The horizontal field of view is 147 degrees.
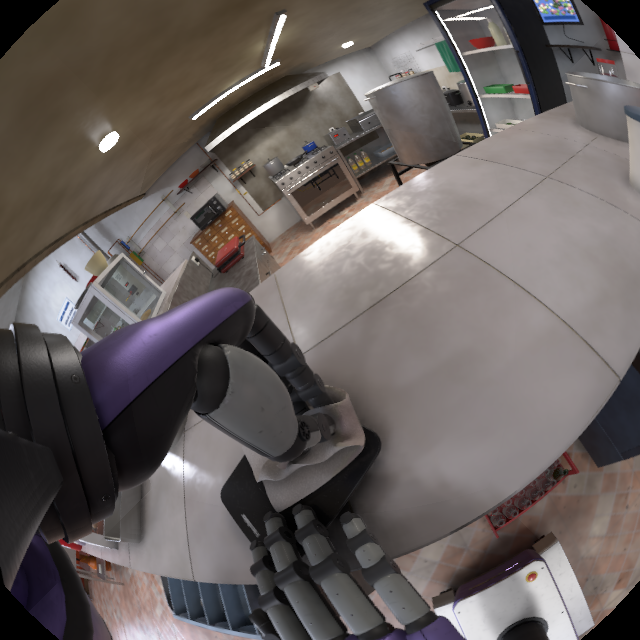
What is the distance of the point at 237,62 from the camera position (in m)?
1.061

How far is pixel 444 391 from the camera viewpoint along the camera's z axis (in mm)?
249

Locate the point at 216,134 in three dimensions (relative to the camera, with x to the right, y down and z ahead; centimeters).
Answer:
(-125.3, -224.5, 224.0)

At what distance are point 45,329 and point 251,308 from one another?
22.915 feet

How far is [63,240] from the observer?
118.9 cm

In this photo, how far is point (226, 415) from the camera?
0.119m

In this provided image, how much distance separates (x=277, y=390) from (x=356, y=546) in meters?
0.164

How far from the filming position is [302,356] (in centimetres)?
26.2

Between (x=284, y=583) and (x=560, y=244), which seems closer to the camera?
(x=284, y=583)

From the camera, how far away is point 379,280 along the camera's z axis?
417 millimetres

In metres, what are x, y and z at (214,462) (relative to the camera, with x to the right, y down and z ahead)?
(-0.186, 0.251, 0.361)

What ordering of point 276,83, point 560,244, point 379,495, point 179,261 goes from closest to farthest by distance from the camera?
point 379,495
point 560,244
point 276,83
point 179,261

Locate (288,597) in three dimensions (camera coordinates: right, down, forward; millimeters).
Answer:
(-28, 245, 118)

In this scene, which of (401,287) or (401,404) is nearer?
(401,404)

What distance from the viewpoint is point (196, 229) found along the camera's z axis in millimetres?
3482

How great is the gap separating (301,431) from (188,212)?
4126mm

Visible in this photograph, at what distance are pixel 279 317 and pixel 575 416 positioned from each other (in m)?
0.515

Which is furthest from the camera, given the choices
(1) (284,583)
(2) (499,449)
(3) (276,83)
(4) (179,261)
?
(4) (179,261)

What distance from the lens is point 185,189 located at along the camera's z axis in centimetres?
289.1

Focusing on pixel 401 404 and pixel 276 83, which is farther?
pixel 276 83

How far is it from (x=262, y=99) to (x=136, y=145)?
1.793 meters

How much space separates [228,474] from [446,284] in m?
0.452

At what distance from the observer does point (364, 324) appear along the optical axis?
0.376 m
